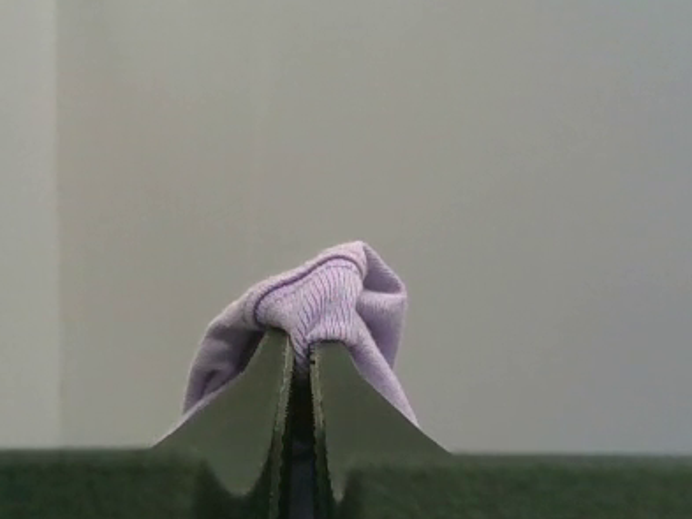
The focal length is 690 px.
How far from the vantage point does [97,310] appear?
99.9cm

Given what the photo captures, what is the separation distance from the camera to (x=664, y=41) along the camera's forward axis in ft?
1.726

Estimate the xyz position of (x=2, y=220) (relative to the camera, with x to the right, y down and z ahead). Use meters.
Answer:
(-0.477, -0.054, 0.933)

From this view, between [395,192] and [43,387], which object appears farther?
[43,387]

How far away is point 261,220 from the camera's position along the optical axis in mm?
787

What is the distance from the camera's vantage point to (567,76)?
0.570m

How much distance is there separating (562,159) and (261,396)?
1.733 ft

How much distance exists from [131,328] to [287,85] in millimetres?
434

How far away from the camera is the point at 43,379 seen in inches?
41.32

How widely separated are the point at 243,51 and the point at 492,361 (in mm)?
425

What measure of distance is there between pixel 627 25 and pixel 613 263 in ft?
0.611

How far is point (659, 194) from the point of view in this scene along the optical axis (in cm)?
54.2

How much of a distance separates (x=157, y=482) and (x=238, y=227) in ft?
2.575

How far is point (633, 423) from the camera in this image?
0.573 meters

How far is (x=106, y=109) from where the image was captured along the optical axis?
0.915m

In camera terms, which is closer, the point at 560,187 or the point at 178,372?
the point at 560,187

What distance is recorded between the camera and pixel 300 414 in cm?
9.3

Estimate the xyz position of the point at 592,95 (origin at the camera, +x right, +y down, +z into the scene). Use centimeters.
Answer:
(19.7, -13.1, 56.1)

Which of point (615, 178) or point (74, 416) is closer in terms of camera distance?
point (615, 178)

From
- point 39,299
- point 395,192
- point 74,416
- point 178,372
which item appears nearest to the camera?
point 395,192

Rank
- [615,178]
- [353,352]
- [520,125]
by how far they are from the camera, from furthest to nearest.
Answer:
[520,125], [615,178], [353,352]

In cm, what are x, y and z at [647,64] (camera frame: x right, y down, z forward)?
(23.0, -15.0, 53.5)

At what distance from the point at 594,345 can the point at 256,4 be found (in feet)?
1.601
